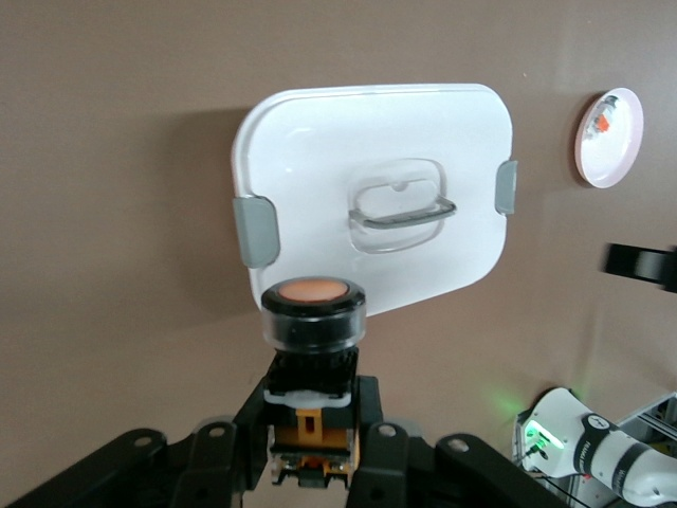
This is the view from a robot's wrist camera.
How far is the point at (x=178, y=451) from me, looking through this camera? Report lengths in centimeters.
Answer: 11.2
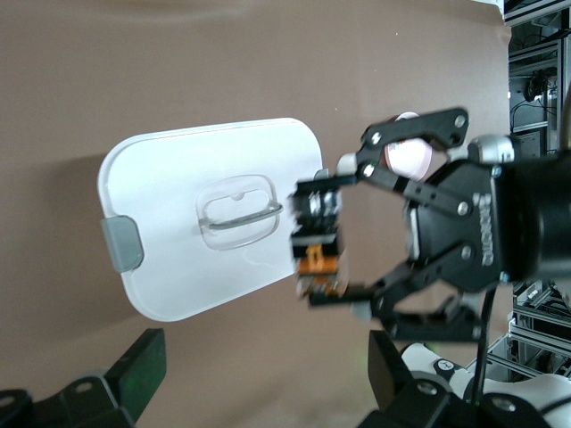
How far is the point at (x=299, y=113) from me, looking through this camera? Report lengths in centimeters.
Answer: 71.5
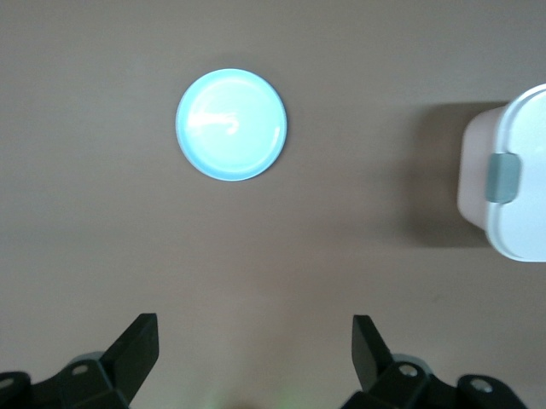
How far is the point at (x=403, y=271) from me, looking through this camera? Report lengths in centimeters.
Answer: 62.5
